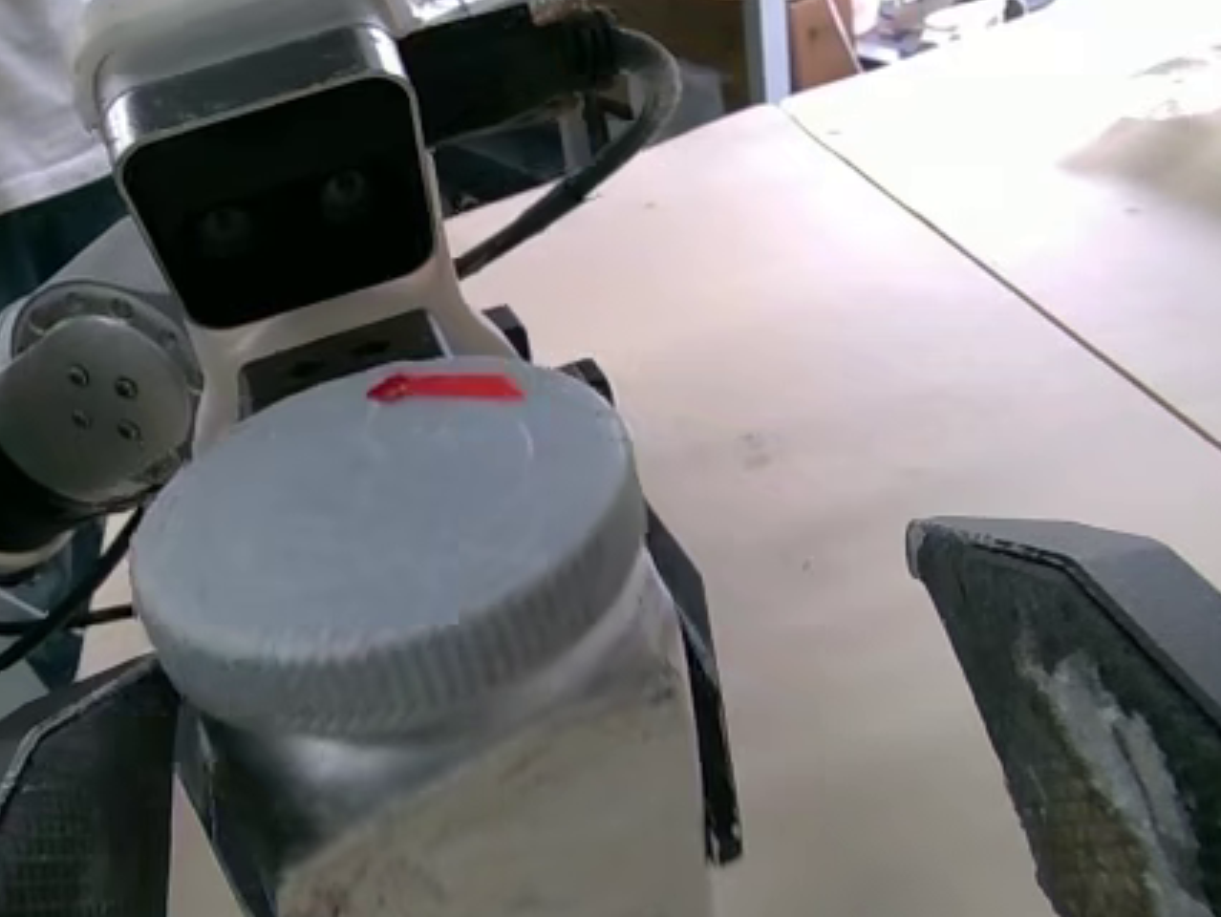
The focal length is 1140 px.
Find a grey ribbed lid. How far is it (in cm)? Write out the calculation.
Pixel: (359, 565)
Edge pixels: (161, 660), (623, 429)
Span in pixels = sqrt((623 - 161)**2 + (660 - 429)**2) = 517 px
Physical span ~ 4.2 cm
Depth = focal length * physical span / span in pixels = 1140 * 4.2 / 517 = 9.3 cm
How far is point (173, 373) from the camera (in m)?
0.259
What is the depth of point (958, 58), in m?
0.651
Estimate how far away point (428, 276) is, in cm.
17.7
